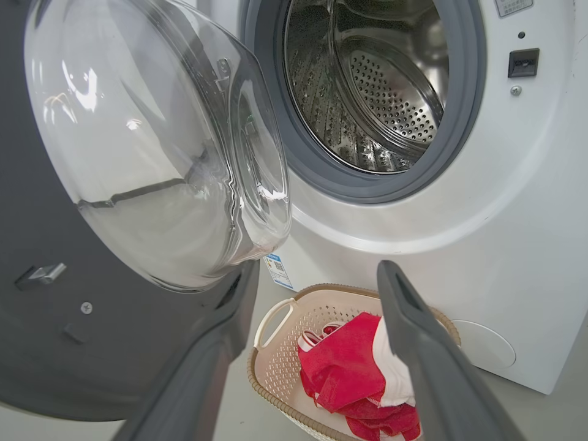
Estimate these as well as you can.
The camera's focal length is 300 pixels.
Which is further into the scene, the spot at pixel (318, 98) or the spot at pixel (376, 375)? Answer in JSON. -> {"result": "spot at pixel (318, 98)"}
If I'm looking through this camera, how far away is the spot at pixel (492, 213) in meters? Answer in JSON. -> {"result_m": 0.325}
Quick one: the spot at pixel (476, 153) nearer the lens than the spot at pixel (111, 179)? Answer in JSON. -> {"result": false}
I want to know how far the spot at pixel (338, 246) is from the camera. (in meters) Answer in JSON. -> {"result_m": 0.532}
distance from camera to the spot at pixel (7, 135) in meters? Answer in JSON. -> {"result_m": 0.151}
